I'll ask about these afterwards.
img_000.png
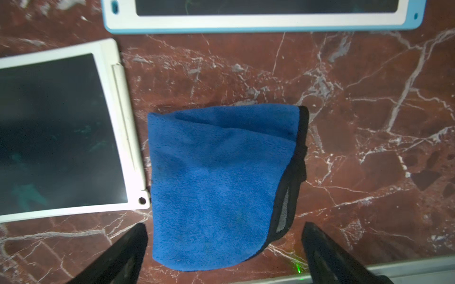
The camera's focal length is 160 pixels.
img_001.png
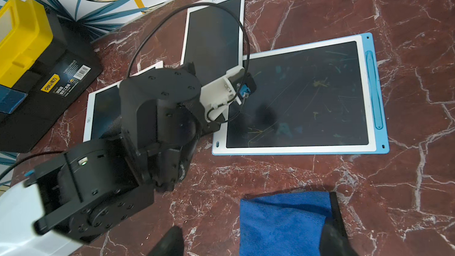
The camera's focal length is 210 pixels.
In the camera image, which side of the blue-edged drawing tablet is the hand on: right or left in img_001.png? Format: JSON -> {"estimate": "left"}
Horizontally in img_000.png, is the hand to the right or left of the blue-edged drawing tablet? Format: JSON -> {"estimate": "right"}
